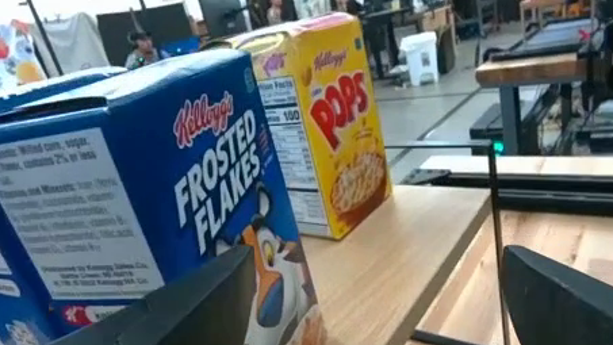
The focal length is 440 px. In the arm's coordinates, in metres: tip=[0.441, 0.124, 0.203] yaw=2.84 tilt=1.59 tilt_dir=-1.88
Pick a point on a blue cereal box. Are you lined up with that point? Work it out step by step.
Blue cereal box: pixel (131, 167)
Where the gripper would land if lowered straight down: below the image
Offset right in the image ≈ -0.050 m
Offset up in the image ≈ -0.004 m
Image right, in the arm's axes = (cos(yaw), sin(yaw)) = (cos(2.84), sin(2.84)) = (-0.955, 0.297)
Image up, in the arm's axes = (-sin(yaw), cos(yaw)) = (-0.297, -0.955)
Move = offset right · image right + offset up · image up = -0.050 · (-0.955, 0.297) + (-0.004) · (-0.297, -0.955) = (0.049, -0.011) m
New position = tip + move = (0.441, 0.124) + (0.049, -0.011) = (0.490, 0.113) m
Distance to move = √(0.049² + (-0.011)²) = 0.050 m
Lined up (within 0.02 m)? 0.050 ≥ 0.02, so no
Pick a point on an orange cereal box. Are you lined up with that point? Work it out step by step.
Orange cereal box: pixel (309, 57)
Where the gripper would land if lowered straight down: below the image
Offset right in the image ≈ -0.019 m
Offset up in the image ≈ 0.147 m
Image right, in the arm's axes = (cos(yaw), sin(yaw)) = (cos(2.84), sin(2.84)) = (-0.955, 0.297)
Image up, in the arm's axes = (-sin(yaw), cos(yaw)) = (-0.297, -0.955)
Move = offset right · image right + offset up · image up = -0.019 · (-0.955, 0.297) + 0.147 · (-0.297, -0.955) = (-0.026, -0.146) m
New position = tip + move = (0.441, 0.124) + (-0.026, -0.146) = (0.415, -0.022) m
Distance to move = √((-0.026)² + (-0.146)²) = 0.148 m
Lined up (within 0.02 m)? 0.148 ≥ 0.02, so no
